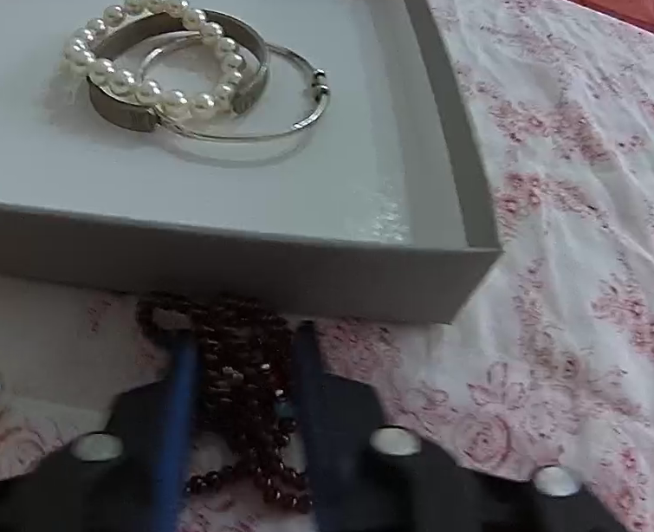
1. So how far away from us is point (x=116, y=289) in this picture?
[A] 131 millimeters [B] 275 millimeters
A
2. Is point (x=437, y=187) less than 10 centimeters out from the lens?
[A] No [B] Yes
A
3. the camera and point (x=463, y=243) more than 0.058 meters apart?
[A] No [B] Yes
B
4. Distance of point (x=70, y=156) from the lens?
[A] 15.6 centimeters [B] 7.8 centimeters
A
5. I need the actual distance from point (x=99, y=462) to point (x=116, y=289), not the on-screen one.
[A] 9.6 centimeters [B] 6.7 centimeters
B
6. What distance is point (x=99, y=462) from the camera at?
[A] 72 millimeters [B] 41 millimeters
A
